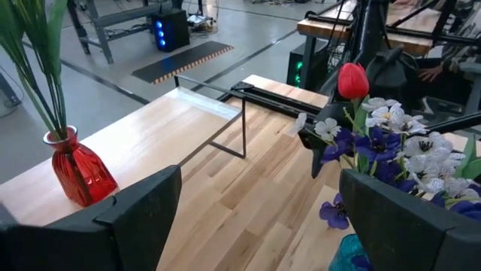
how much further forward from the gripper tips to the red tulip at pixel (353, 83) 21.1 cm
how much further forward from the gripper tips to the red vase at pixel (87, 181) 19.0 cm
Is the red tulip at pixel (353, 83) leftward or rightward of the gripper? Right
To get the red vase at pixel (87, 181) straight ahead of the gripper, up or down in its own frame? Down
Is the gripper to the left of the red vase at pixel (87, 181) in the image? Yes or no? No
